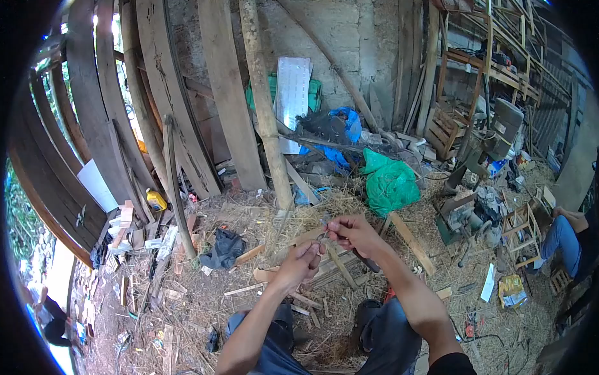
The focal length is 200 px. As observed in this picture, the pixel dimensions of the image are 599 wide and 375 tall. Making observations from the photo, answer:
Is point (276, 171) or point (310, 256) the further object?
point (276, 171)

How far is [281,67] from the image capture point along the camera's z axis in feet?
3.776

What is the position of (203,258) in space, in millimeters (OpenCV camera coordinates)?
(-513, 371, 914)

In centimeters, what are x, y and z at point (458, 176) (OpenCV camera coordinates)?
(78.0, -5.8, 74.2)

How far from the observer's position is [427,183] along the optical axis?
3.465ft

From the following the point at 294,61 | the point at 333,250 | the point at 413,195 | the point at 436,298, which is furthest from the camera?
the point at 294,61

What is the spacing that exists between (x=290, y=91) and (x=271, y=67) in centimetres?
23.3

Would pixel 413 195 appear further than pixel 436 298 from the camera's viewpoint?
Yes

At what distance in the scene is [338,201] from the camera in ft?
3.281

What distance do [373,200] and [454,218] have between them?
443mm

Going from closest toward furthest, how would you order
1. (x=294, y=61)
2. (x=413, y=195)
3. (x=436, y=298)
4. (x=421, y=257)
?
(x=436, y=298) → (x=421, y=257) → (x=413, y=195) → (x=294, y=61)

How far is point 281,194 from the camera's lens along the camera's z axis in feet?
3.320

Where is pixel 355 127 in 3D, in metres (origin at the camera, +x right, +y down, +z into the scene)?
(0.378, -0.409, 1.266)

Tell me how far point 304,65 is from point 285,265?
1.245m

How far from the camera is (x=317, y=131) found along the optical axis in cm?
104.9

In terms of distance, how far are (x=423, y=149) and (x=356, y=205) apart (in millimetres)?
849

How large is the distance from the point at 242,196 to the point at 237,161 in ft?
0.756

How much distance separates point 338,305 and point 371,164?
71.4cm

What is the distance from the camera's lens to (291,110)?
1.243 m

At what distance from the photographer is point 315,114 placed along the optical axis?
1.138 meters

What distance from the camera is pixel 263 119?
0.871m

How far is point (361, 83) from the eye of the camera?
1.340 metres

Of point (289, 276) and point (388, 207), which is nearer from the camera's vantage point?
point (289, 276)
